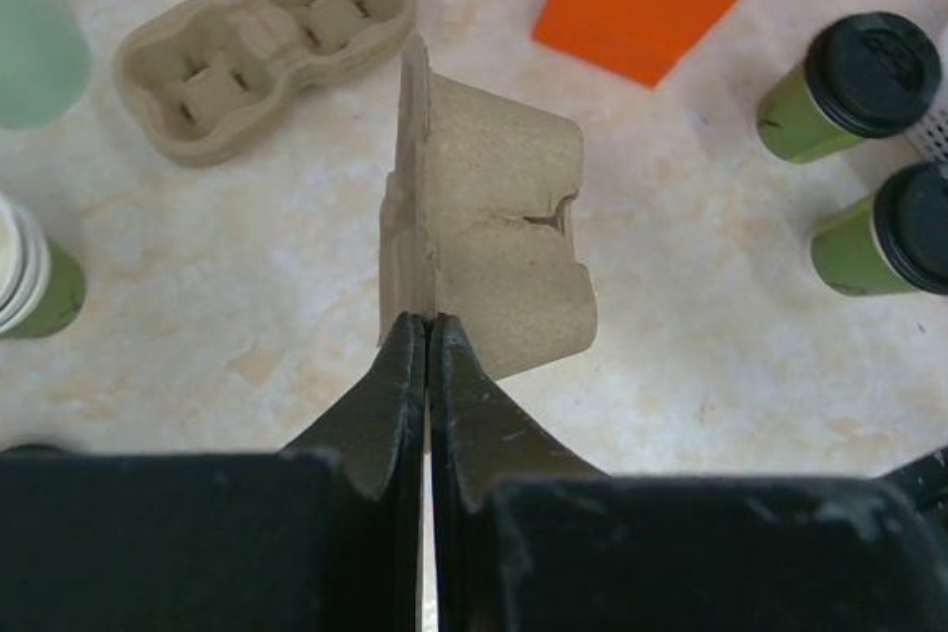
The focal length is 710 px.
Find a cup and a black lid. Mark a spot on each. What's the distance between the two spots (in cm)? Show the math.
Cup: at (857, 93), depth: about 46.4 cm
Black lid: at (872, 54), depth: about 47.3 cm
Offset across the image: about 3.3 cm
Depth offset = 47.3 - 46.4 = 0.9 cm
Distance = sqrt(offset across the image^2 + depth offset^2) = sqrt(3.3^2 + 0.9^2) = 3.4 cm
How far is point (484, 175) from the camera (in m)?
0.165
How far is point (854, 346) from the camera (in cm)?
54.8
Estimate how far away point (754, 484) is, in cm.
3.3
